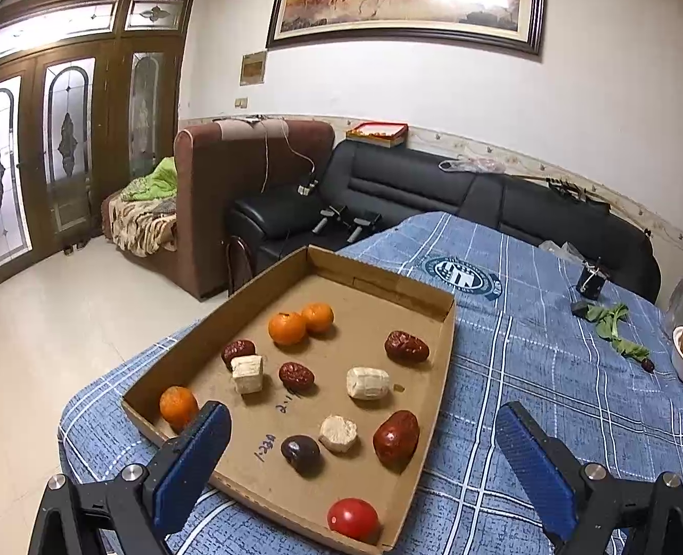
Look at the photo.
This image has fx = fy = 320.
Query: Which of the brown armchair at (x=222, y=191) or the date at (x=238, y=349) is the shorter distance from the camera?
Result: The date
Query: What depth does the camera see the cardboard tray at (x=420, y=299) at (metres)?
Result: Approx. 0.38 m
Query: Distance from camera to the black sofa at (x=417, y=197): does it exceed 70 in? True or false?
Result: False
